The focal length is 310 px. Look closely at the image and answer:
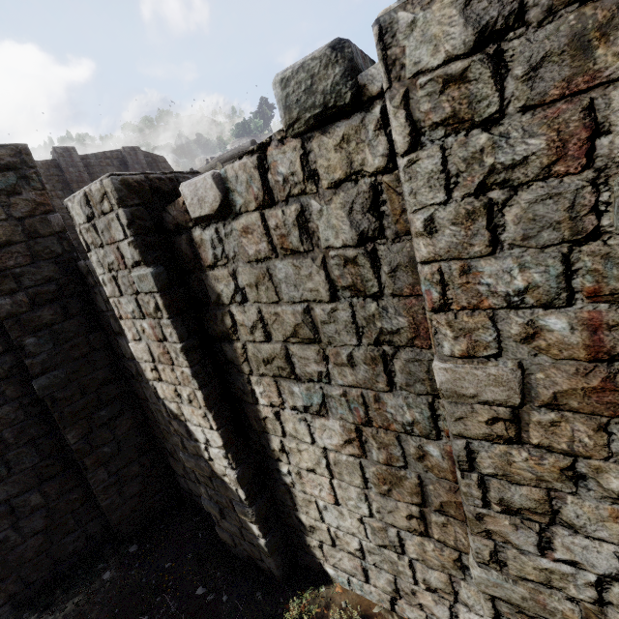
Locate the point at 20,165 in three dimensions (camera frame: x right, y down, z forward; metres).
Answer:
(-4.70, -2.34, 5.04)

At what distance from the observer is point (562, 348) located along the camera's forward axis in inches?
68.3

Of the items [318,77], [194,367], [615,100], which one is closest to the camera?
[615,100]

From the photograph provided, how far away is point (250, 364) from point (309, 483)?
1.85m

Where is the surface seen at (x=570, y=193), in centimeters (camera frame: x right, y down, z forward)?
(125, -55, 148)

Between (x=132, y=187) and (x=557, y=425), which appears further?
(x=132, y=187)

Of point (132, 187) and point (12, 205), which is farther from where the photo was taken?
point (12, 205)

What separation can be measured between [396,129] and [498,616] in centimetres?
407

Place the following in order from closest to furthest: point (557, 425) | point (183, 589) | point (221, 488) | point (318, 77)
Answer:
1. point (557, 425)
2. point (318, 77)
3. point (221, 488)
4. point (183, 589)

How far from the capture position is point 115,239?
3.68 m

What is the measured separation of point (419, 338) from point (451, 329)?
0.58 m

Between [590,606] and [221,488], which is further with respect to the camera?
[221,488]

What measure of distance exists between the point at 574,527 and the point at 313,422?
2.36m

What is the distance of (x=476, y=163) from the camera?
1621 millimetres

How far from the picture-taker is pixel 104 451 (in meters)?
6.08

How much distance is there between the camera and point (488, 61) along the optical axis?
4.76ft

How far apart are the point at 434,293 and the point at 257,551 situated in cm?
525

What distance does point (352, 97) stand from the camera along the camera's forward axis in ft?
6.97

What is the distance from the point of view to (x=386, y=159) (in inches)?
86.6

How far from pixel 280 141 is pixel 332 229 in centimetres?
84

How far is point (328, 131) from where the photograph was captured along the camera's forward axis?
2334 mm

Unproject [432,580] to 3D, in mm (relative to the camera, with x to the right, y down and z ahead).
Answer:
(1451, 3193, 3643)

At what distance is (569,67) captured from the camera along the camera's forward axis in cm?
133
